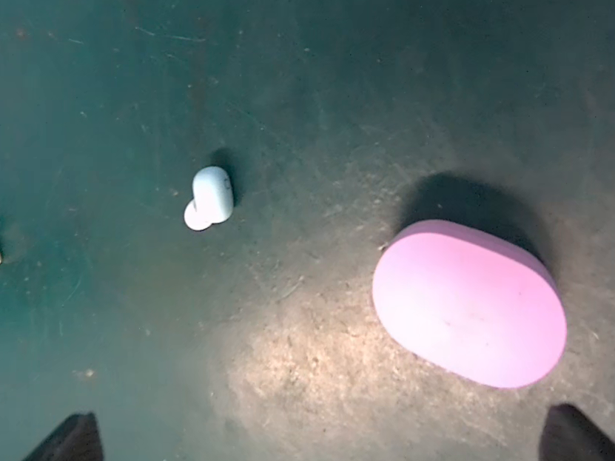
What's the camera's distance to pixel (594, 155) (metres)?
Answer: 0.157 m
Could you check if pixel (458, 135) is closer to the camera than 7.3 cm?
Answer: no
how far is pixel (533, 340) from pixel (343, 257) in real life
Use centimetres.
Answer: 7.2 cm
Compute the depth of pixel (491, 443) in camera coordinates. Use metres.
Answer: 0.195 m
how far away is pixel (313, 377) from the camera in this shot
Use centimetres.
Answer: 21.6 cm
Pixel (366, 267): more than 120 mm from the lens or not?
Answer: yes
